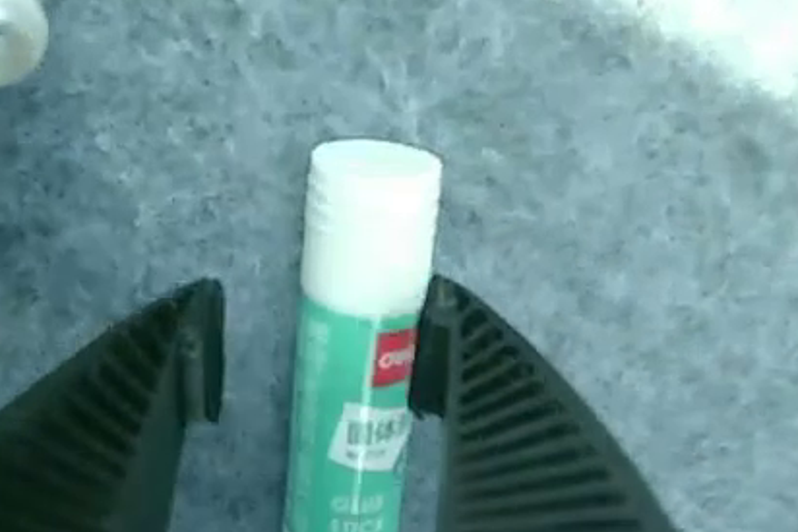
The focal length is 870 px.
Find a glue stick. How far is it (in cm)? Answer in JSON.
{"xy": [370, 211], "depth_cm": 12.6}
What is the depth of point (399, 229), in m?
0.13
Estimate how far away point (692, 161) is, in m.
0.14
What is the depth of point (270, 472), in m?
0.16
